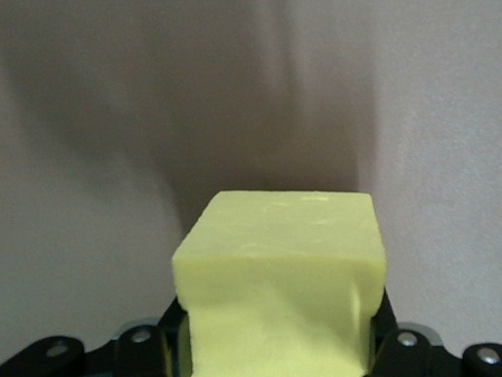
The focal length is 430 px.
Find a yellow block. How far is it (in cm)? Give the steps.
Position in the image: (281, 271)
Edge pixels: (180, 301), (379, 301)
Span in pixels = 379 − 180 = 199 px
True span ≈ 5.8 cm
Distance from the camera = focal length × true span ÷ span in pixels = 430 × 5.8 ÷ 199 = 12.5 cm
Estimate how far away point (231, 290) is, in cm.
12.5
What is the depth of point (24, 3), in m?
0.17
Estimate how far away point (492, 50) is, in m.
0.17
